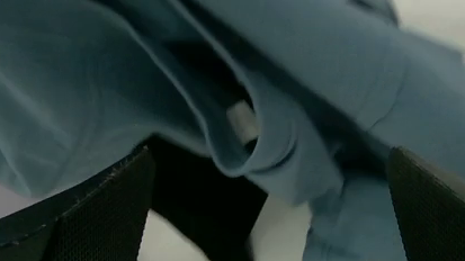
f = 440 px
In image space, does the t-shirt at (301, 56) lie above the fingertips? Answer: Yes
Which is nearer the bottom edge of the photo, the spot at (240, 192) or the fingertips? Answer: The spot at (240, 192)
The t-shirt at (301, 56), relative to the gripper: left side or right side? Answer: Right
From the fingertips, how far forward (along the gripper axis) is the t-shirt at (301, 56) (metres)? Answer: About 0.080m
